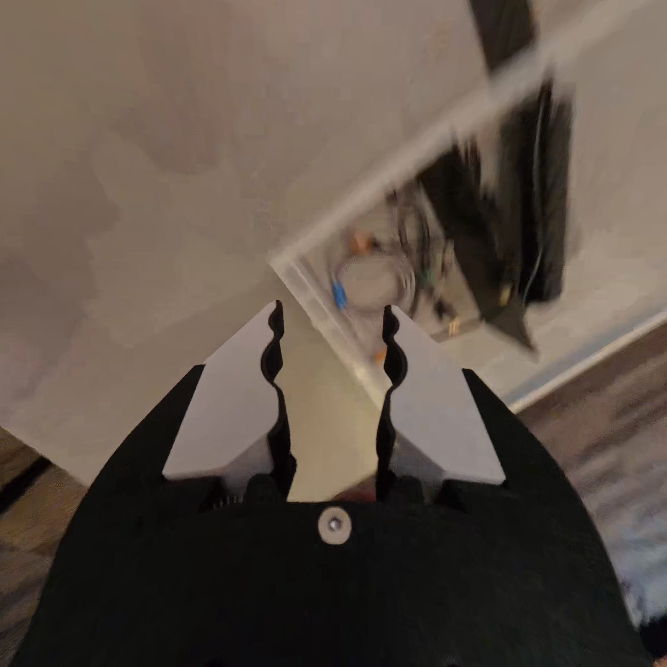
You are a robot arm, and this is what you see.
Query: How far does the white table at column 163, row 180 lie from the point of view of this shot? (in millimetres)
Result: Somewhere near 233 mm.
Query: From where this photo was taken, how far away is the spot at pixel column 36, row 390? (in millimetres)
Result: Its depth is about 279 mm.
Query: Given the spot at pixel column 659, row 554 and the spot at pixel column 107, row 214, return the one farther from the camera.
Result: Farther: the spot at pixel column 659, row 554
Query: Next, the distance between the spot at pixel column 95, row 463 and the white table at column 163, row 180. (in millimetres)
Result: I'd say 315 mm.
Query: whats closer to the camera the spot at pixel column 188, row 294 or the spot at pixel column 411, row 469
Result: The spot at pixel column 411, row 469.
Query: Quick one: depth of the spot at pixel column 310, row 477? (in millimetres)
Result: It's roughly 368 mm from the lens.
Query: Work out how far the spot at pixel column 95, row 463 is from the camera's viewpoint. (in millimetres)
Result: 317 mm from the camera.
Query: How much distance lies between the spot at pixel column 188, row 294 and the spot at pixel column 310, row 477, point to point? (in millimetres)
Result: Approximately 271 mm.
